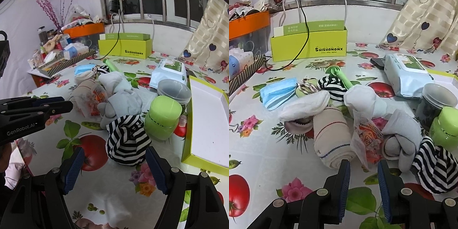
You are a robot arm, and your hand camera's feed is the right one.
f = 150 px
The printed plastic wrapper seen at x=368, y=141 sits 17.4 cm from the camera.
Taking depth into account, the spot at pixel x=418, y=52 and the printed plastic wrapper seen at x=368, y=141 are 64.1 cm apart.
The estimated depth of the lime box seen at x=308, y=41 from the camera is 44.3 cm.
Between the beige rolled sock seen at x=332, y=139 and the blue face mask seen at x=278, y=92, the one closer to the camera is the beige rolled sock.
